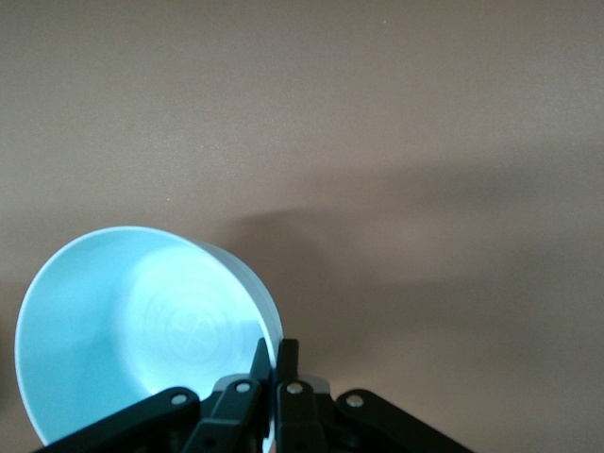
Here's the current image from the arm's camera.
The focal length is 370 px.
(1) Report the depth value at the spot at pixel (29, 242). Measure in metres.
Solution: about 0.253 metres
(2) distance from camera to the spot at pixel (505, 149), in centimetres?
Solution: about 21.5 centimetres
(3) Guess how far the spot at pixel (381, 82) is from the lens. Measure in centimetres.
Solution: about 21.6 centimetres
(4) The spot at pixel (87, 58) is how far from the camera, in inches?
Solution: about 9.0 inches
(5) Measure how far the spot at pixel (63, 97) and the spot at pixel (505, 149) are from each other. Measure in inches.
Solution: about 11.0 inches
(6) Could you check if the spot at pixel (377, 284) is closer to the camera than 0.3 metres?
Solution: yes
